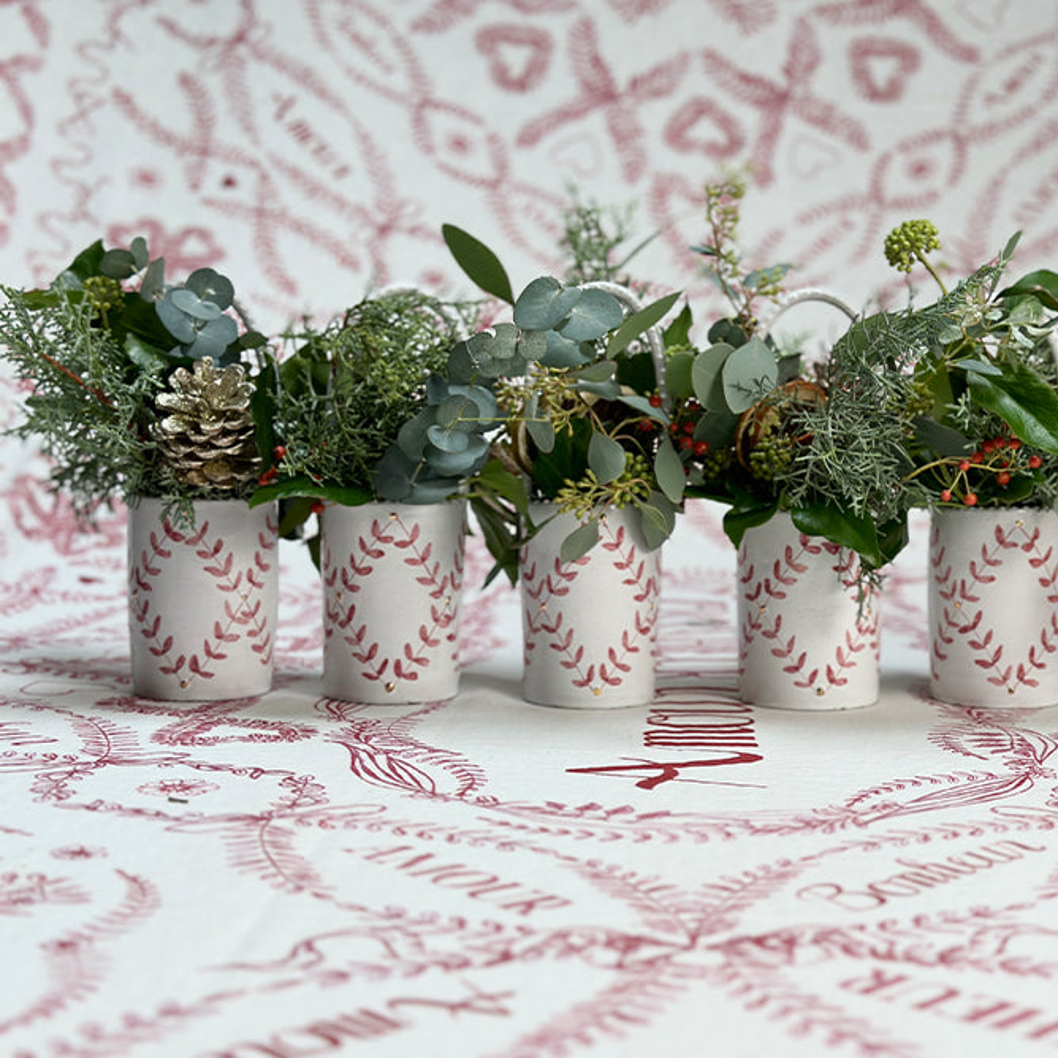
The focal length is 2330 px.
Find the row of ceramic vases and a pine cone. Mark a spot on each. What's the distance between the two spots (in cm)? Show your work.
Row of ceramic vases: at (620, 612), depth ≈ 100.0 cm
Pine cone: at (209, 426), depth ≈ 97.4 cm
Difference in the image plane ≈ 18.8 cm
Depth difference = 100.0 − 97.4 = 2.6 cm
Distance = √(difference in the image plane² + depth difference²) = √(18.8² + 2.6²) = 19.0 cm
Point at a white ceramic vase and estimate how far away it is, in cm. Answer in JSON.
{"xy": [589, 615], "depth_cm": 99.8}
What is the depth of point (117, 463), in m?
0.98
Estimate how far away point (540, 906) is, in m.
0.75
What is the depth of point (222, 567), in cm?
99.0
